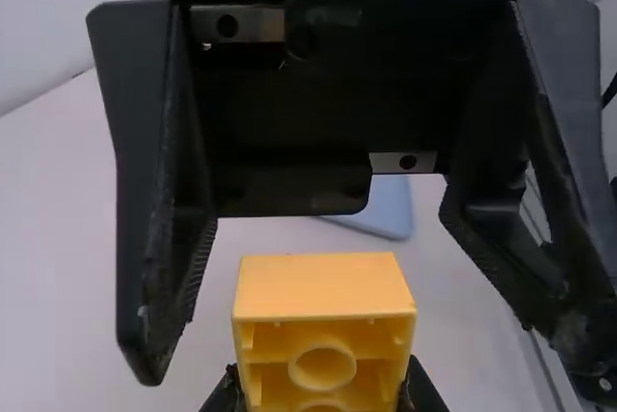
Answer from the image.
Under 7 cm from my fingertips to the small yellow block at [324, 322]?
Yes
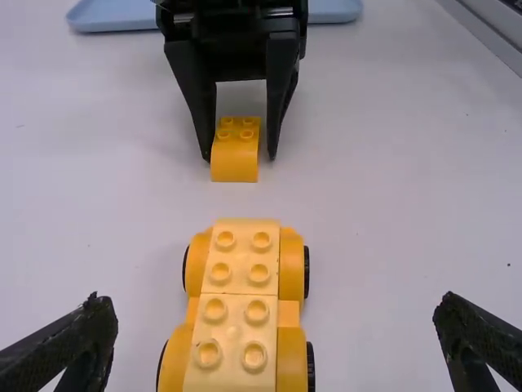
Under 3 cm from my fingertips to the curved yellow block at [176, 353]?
No
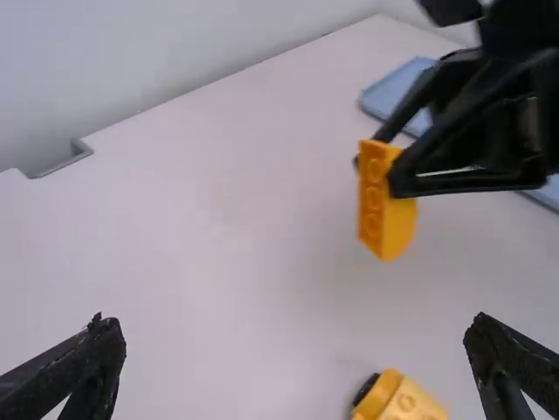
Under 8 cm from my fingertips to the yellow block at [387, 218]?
No
